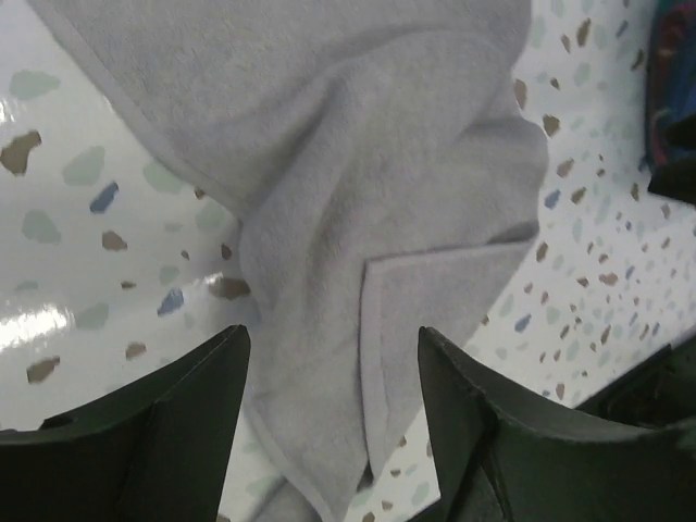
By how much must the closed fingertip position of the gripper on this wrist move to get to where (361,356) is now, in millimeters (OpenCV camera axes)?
(12, 35, 127)

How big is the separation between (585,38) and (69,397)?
15.66 inches

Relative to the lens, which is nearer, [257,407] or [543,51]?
[257,407]

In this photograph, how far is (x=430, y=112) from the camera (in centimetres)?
22.9

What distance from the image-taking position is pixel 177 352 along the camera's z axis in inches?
8.67

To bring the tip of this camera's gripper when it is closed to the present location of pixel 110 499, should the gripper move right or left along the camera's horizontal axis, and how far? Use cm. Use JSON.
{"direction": "left", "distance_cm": 2.9}

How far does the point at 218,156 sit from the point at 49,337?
11.4 centimetres

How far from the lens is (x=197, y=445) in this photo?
0.099 meters

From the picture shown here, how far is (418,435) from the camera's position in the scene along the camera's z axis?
323mm

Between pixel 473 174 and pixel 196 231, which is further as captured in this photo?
pixel 473 174

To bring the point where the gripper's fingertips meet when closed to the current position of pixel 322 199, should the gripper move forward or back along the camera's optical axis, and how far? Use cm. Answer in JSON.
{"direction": "forward", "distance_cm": 5.7}

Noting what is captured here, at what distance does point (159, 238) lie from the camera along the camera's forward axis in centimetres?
20.3

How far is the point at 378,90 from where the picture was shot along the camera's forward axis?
0.217 metres

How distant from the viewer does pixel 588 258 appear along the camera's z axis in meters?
0.373

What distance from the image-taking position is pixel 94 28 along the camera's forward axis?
172mm

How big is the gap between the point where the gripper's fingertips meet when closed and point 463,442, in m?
0.066

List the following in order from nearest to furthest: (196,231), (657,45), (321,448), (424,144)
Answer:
(196,231), (424,144), (321,448), (657,45)

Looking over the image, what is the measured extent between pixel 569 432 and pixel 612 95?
365 millimetres

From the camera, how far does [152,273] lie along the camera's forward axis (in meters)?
0.206

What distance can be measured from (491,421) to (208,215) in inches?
6.93

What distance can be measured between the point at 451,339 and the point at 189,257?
0.627 ft

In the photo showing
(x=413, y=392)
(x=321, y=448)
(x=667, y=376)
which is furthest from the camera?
(x=667, y=376)

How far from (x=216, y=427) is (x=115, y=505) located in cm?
4.8

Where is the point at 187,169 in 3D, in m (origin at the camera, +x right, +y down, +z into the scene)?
(-0.080, -0.046, 0.202)

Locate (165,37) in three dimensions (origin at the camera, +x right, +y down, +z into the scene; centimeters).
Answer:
(-8.3, -10.0, 18.5)

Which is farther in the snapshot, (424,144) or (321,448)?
(321,448)

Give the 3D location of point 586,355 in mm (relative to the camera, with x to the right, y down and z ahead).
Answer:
(225, 88, 409)
